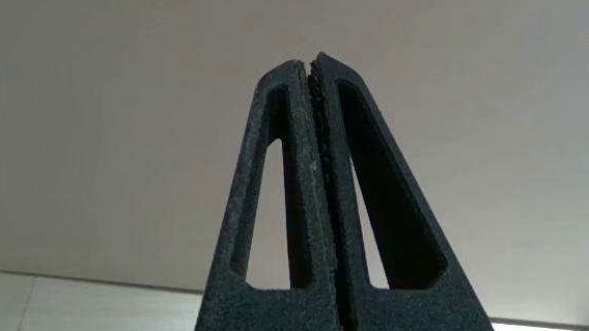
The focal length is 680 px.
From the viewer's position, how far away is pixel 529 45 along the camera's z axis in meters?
0.624

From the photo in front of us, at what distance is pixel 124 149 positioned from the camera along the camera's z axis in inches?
29.84

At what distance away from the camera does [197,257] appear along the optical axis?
0.887 metres

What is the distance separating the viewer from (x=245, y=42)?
25.23 inches

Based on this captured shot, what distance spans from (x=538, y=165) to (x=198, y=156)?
36.5cm

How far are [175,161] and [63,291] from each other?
31.2 cm

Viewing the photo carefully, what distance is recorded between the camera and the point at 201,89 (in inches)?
27.04

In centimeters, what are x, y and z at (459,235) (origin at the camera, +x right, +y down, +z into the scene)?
(19.2, 8.0, 81.6)

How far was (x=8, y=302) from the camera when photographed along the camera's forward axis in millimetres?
921

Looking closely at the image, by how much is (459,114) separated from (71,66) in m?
0.399

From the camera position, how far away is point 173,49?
0.652 meters

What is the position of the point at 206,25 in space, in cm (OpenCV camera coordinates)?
(-8.4, -13.3, 63.0)

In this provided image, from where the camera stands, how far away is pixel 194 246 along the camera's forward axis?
0.875 metres

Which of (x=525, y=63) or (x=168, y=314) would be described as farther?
(x=168, y=314)

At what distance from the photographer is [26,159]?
2.568ft

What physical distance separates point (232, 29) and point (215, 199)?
0.790ft

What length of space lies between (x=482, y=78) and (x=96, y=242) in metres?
0.532

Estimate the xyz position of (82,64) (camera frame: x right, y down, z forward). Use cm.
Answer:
(-21.9, -10.3, 67.3)

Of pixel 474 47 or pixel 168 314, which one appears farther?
pixel 168 314

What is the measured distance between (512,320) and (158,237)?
484mm
